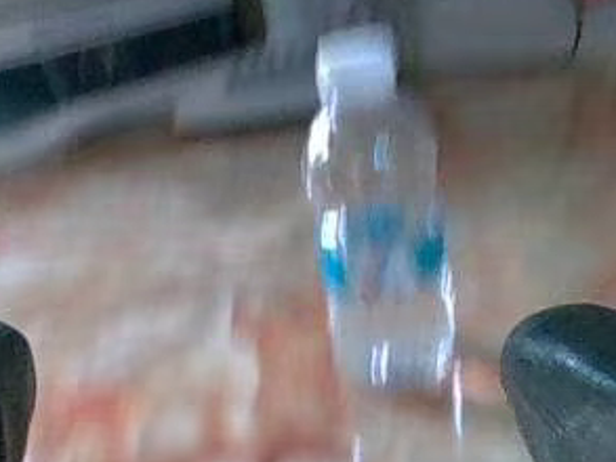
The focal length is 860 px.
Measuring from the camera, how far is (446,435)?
11.98 inches

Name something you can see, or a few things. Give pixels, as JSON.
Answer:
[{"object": "clear water bottle", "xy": [375, 211]}]

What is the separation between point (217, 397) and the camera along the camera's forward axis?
1.168ft

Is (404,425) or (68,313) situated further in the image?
(68,313)

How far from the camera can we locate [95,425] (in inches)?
13.93

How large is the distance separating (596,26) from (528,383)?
0.92 metres

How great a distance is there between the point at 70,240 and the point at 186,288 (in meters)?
0.16

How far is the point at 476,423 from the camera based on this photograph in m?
0.31

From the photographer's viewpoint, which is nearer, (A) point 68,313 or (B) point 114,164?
(A) point 68,313

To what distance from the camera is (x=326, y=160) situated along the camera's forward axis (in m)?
0.32

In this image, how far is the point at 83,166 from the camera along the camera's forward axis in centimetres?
79.4

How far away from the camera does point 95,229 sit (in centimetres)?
60.9

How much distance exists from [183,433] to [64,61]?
823mm

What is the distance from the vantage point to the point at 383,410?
12.81 inches

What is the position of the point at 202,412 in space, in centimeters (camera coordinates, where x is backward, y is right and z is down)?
(-34.7, -4.3, 7.5)

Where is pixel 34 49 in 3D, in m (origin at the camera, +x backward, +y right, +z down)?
(-1.040, -0.335, -0.222)

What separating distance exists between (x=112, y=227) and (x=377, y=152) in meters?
0.33

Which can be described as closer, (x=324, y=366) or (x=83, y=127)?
(x=324, y=366)
